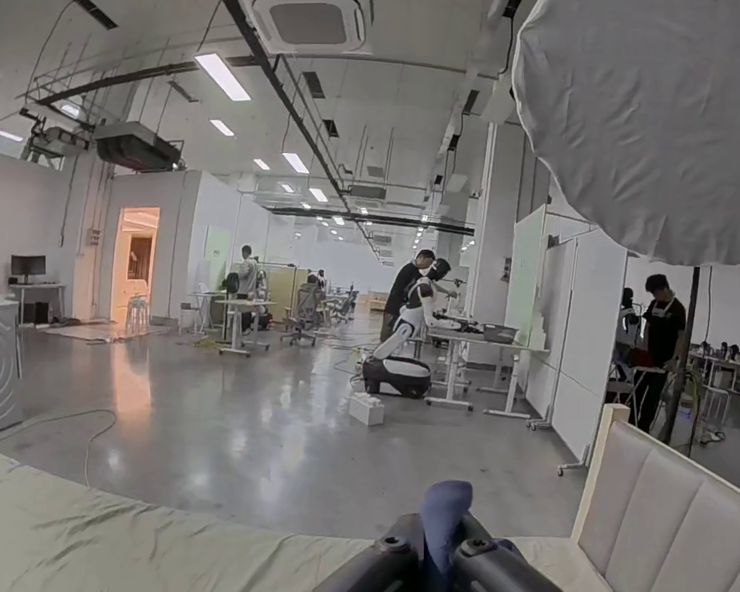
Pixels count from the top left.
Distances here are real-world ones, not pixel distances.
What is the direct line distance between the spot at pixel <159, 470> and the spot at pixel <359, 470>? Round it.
1.2 m.
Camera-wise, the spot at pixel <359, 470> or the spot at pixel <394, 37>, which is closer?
The spot at pixel <359, 470>.
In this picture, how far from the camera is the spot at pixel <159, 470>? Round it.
1.9 m.
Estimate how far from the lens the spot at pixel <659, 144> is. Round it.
0.6 m.
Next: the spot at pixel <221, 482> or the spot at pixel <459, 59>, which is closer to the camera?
The spot at pixel <221, 482>.
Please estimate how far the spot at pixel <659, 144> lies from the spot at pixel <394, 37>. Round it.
5.7 m.
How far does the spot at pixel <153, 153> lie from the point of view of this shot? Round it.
6.2 m.
